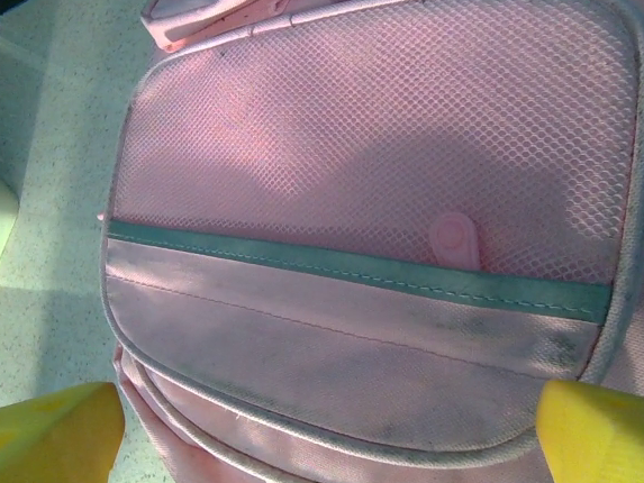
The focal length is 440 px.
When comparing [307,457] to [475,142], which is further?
[307,457]

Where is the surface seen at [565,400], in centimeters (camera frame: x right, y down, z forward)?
(4.6, 3.0, 8.2)

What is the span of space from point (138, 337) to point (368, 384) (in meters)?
0.11

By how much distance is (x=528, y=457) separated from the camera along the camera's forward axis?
0.399ft

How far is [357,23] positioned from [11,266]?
50.8 centimetres

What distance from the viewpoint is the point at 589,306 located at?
0.11 meters

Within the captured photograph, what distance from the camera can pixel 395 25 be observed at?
149mm

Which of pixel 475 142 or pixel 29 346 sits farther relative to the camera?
pixel 29 346

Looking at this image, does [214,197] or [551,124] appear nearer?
[551,124]

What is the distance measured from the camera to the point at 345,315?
14.4 cm

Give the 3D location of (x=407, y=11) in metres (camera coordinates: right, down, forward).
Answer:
(0.029, -0.077, 0.147)

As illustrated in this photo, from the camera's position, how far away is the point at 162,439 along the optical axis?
223 millimetres

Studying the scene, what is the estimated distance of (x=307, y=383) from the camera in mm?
145

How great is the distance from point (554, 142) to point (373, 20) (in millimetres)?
76

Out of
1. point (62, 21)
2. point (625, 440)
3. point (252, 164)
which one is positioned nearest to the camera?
point (625, 440)

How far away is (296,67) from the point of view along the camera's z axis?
170 mm

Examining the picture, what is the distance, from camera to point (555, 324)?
111 millimetres

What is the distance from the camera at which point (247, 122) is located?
18.1cm

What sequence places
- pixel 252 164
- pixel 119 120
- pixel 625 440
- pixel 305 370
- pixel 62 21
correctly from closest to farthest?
pixel 625 440, pixel 305 370, pixel 252 164, pixel 119 120, pixel 62 21

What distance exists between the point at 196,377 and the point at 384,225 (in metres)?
0.09

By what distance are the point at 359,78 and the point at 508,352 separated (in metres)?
0.10

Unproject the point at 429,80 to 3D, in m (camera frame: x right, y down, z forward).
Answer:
(0.035, -0.052, 0.141)

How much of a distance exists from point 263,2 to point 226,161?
7.1cm
